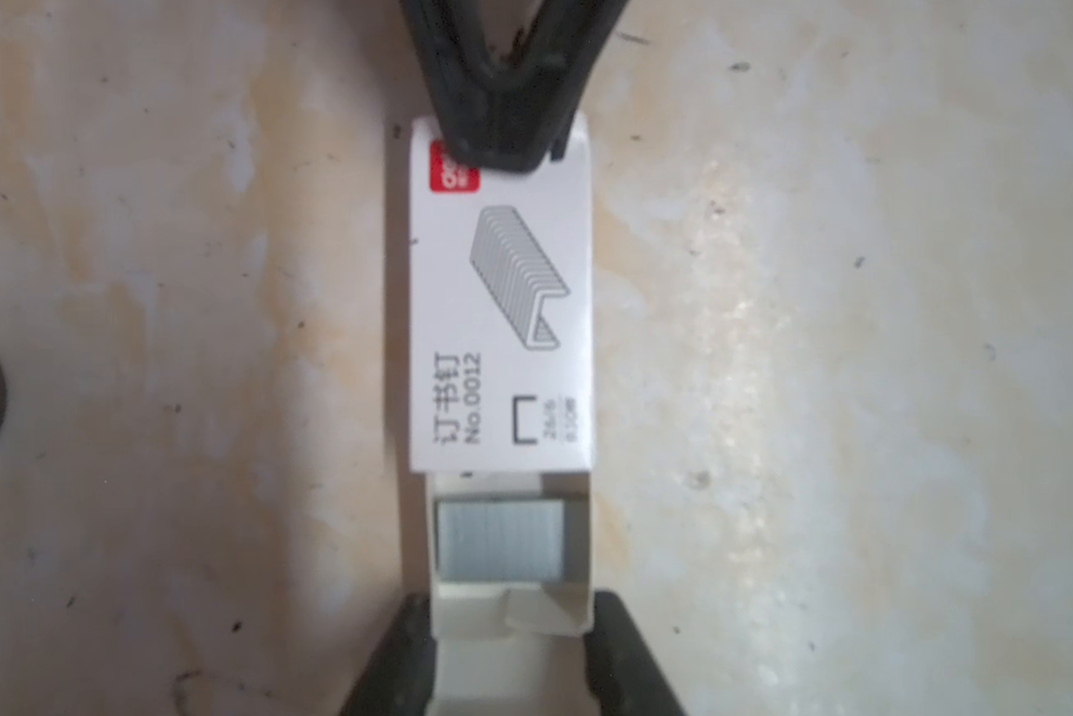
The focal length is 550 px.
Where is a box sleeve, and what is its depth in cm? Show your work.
Position in the image: (499, 302)
Edges: (410, 295), (592, 293)
Span in the image = sqrt((592 - 410)^2 + (295 - 293)^2) = 182 px
Real span ≈ 2.9 cm
Distance from the camera = focal length * real span / span in the image = 550 * 2.9 / 182 = 8.8 cm
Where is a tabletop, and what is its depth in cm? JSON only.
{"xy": [904, 337], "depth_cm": 10.6}
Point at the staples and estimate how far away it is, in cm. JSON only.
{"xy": [499, 537], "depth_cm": 9.2}
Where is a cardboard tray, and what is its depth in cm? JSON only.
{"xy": [511, 677], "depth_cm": 8.9}
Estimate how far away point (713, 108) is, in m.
0.11
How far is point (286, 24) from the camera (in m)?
0.11
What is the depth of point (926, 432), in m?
0.10
